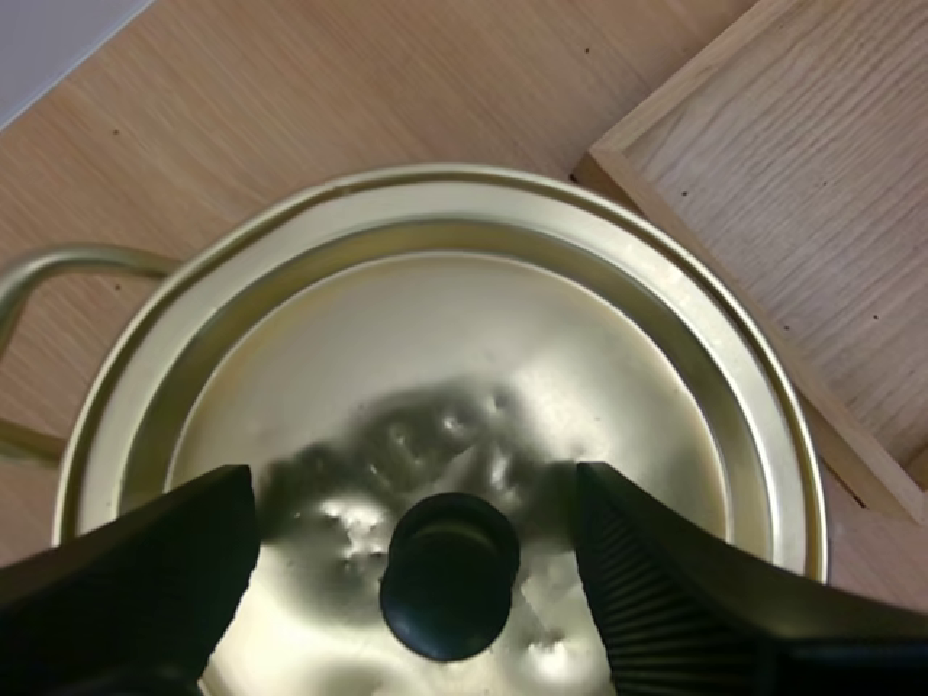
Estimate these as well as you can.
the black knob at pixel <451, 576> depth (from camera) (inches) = 3.9
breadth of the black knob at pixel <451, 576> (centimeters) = 2.2
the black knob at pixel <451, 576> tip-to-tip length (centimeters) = 3.3
